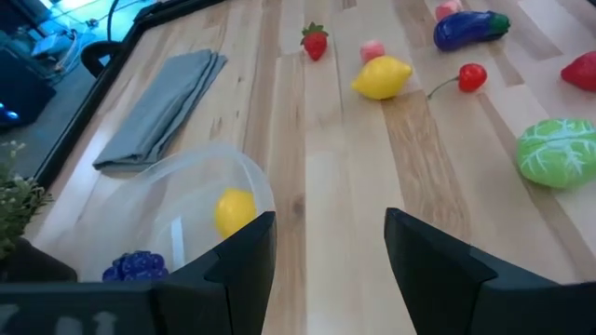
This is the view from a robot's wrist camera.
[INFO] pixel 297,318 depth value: 0.23m
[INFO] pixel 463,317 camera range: 0.06m
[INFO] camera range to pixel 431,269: 0.07m
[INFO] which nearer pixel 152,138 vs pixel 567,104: pixel 567,104
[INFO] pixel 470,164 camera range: 0.26m
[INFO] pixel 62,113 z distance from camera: 2.61m
